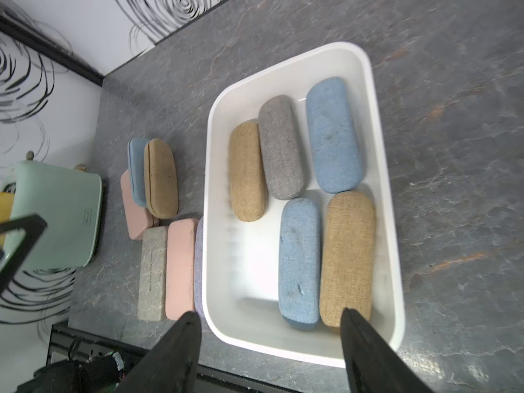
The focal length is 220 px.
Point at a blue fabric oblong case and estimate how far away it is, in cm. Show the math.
Pixel: (137, 143)
Endpoints: (136, 203), (138, 137)
Apparent size = √((138 − 136)² + (203 − 137)²) = 66 px
True size ≈ 14.7 cm
Distance = focal length × true size ÷ apparent size = 220 × 14.7 ÷ 66 = 49.0 cm
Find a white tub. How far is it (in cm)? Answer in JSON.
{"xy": [240, 257], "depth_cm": 36.7}
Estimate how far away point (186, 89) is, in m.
0.522
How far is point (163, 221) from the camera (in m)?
0.479
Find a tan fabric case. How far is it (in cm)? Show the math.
Pixel: (349, 230)
Endpoints: (322, 258), (372, 260)
Apparent size = √((372 − 322)² + (260 − 258)²) = 50 px
True size ≈ 5.8 cm
Distance = focal length × true size ÷ apparent size = 220 × 5.8 ÷ 50 = 25.5 cm
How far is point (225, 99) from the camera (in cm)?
36.3
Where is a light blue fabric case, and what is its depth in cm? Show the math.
Pixel: (338, 162)
Endpoints: (319, 82), (344, 190)
Apparent size = √((344 − 319)² + (190 − 82)²) = 111 px
True size ≈ 15.4 cm
Distance = focal length × true size ÷ apparent size = 220 × 15.4 ÷ 111 = 30.5 cm
